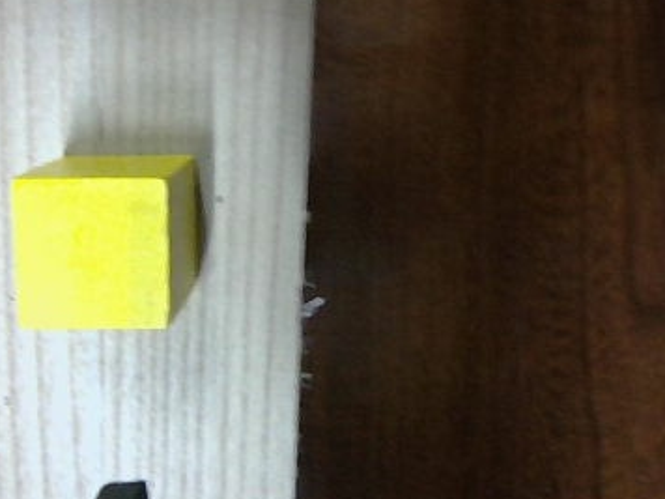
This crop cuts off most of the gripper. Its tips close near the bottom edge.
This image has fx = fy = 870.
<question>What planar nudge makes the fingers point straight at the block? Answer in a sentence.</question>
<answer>Pointing the fingers straight at the block calls for a shift of 3in left and 1in up.</answer>
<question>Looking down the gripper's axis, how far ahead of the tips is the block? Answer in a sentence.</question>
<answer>Counting only the direction the gripper points, the block is ahead of the jaw tips by 5in.</answer>
